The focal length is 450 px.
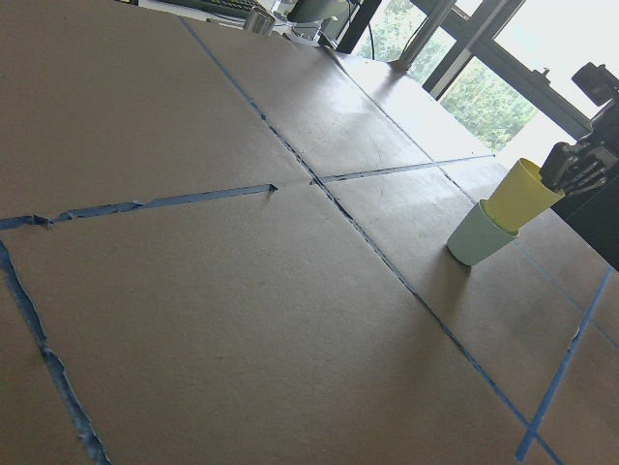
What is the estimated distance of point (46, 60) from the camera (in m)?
0.493

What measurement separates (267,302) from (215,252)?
69mm

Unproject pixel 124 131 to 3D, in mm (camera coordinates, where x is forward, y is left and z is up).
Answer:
(481, 198, 111)

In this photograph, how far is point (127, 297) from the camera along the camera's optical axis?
0.346m

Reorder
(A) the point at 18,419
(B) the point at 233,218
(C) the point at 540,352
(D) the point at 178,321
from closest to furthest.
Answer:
(A) the point at 18,419, (D) the point at 178,321, (B) the point at 233,218, (C) the point at 540,352

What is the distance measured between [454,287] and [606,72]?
0.330 m

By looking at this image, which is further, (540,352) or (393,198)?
(393,198)

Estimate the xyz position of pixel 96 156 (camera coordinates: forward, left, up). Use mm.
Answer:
(433, 206, 76)

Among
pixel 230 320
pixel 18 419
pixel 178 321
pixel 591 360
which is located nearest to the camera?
pixel 18 419

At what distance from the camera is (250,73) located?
754mm

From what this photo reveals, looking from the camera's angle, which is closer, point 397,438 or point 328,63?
point 397,438

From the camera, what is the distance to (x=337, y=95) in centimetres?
90.0

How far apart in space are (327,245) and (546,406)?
32.9 centimetres

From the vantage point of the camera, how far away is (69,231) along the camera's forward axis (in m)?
0.360

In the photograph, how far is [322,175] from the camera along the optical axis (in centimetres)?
64.2

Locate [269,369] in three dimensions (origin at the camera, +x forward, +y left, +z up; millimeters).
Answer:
(369, 33, -110)

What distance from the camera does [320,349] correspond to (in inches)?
16.31

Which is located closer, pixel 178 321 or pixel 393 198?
pixel 178 321

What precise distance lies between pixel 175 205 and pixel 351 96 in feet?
1.979

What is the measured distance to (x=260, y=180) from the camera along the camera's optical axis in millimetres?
551

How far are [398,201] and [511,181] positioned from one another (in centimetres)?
17.3

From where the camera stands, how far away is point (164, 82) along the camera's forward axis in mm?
592

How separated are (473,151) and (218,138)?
31.13 inches
